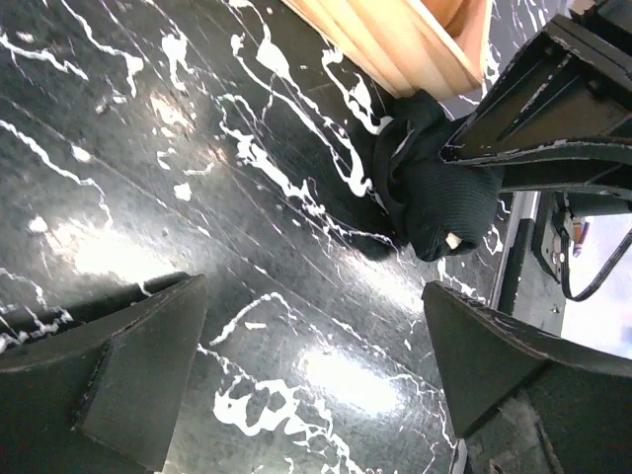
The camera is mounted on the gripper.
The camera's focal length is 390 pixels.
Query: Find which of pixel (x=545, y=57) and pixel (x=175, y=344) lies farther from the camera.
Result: pixel (x=545, y=57)
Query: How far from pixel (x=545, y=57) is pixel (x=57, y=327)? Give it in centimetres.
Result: 24.2
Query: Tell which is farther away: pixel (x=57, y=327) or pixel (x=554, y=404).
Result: pixel (x=57, y=327)
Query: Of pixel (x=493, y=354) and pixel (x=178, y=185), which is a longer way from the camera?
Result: pixel (x=178, y=185)
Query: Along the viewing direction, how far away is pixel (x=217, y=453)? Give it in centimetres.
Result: 15.6
